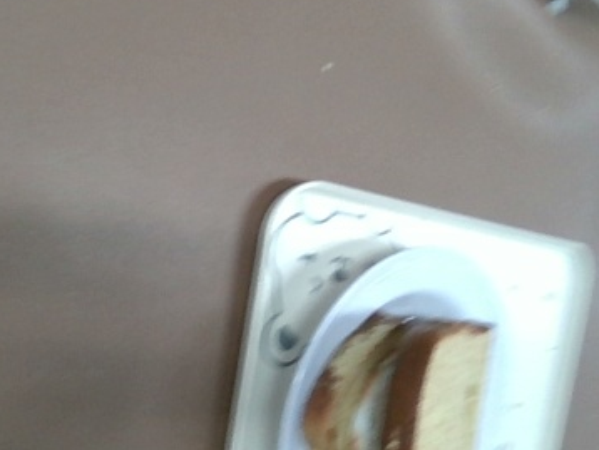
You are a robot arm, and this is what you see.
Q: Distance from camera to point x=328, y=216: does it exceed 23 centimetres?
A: Yes
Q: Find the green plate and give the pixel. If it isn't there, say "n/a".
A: n/a
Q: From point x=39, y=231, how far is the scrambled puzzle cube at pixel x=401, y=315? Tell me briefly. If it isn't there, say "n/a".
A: n/a
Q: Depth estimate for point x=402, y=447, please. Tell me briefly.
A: That's 33 centimetres.
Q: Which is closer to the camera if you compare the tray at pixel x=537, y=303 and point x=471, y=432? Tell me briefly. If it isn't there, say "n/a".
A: Point x=471, y=432 is the nearer one.
